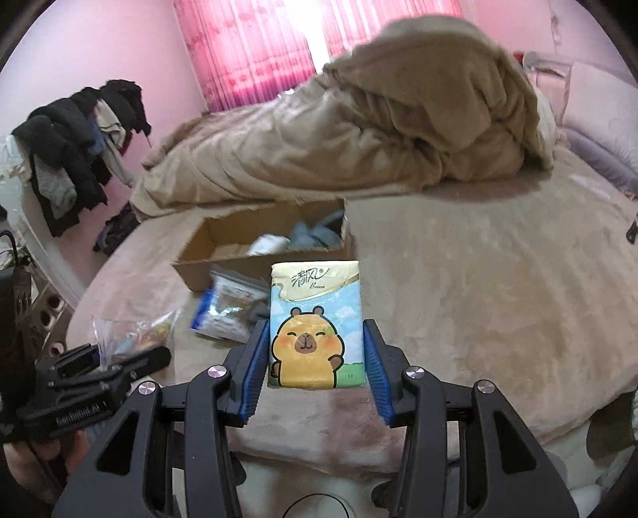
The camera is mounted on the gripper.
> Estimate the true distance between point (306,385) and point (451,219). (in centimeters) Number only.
38.6
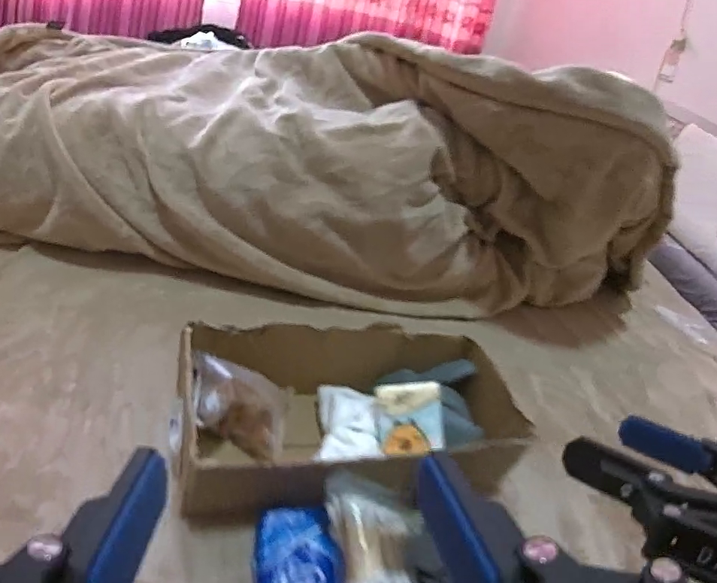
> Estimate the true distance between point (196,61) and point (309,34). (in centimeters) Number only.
210.8
